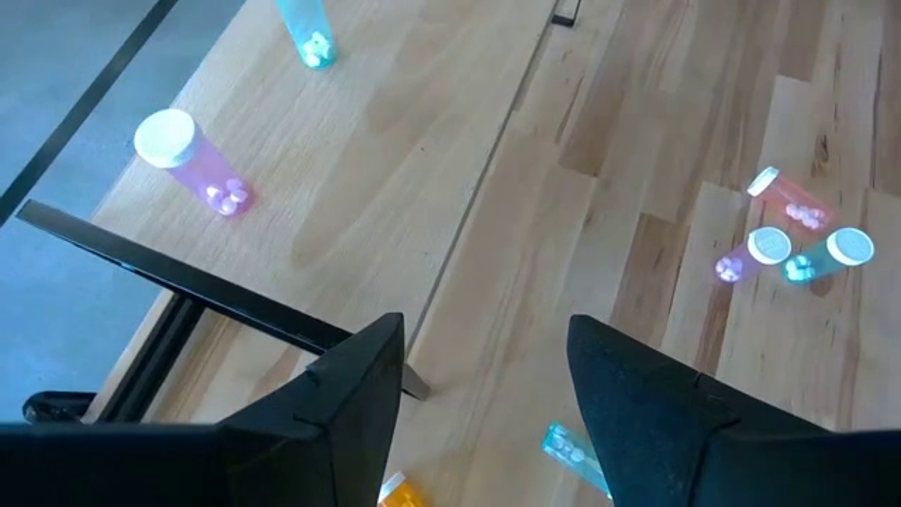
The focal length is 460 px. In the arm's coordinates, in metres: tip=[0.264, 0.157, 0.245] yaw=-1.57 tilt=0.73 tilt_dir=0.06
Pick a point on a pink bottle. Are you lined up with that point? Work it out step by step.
Pink bottle: pixel (173, 145)
Where the gripper would land if it went straight down: (486, 409)
Offset right in the picture ≈ -0.131 m
Offset up in the picture ≈ 0.093 m
Picture right, in the arm's axes = (cos(yaw), sin(yaw)) = (cos(-1.57), sin(-1.57)) = (0.001, -1.000)
Picture up, in the arm's axes = (-sin(yaw), cos(yaw)) = (1.000, 0.001)
Move = offset right * picture right + offset up * picture up = -0.131 * (0.001, -1.000) + 0.093 * (1.000, 0.001) = (0.093, 0.131) m
New position = tip + move = (0.264, 0.157) + (0.093, 0.131) = (0.357, 0.288) m
Distance to move = sqrt(0.093^2 + 0.131^2) = 0.161 m
Lined up (within 0.02 m)? 0.161 >= 0.02, so no
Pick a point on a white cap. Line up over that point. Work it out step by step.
White cap: pixel (849, 244)
Where the gripper would land if it went straight down: (486, 409)
Offset right in the picture ≈ 0.254 m
Offset up in the picture ≈ 0.102 m
Picture right, in the arm's axes = (cos(yaw), sin(yaw)) = (cos(-1.57), sin(-1.57)) = (0.001, -1.000)
Picture up, in the arm's axes = (-sin(yaw), cos(yaw)) = (1.000, 0.001)
Move = offset right * picture right + offset up * picture up = 0.254 * (0.001, -1.000) + 0.102 * (1.000, 0.001) = (0.102, -0.254) m
New position = tip + move = (0.264, 0.157) + (0.102, -0.254) = (0.366, -0.097) m
Distance to move = sqrt(0.102^2 + (-0.254)^2) = 0.274 m
Lined up before the move (within 0.02 m)? 0.274 >= 0.02, so no
